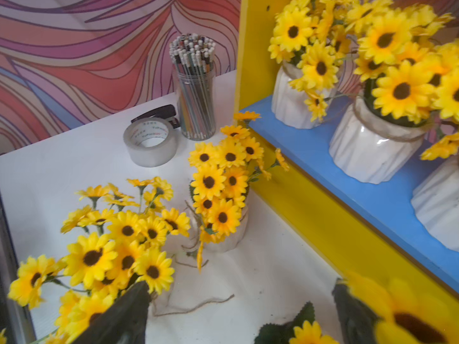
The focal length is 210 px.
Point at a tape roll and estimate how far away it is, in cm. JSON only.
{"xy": [149, 137], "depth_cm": 49.0}
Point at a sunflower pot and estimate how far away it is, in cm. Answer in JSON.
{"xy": [289, 108], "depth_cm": 31.7}
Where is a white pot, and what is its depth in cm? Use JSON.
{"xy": [373, 146], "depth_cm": 24.2}
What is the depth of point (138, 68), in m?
0.556
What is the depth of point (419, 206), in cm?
24.8
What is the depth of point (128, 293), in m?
0.088
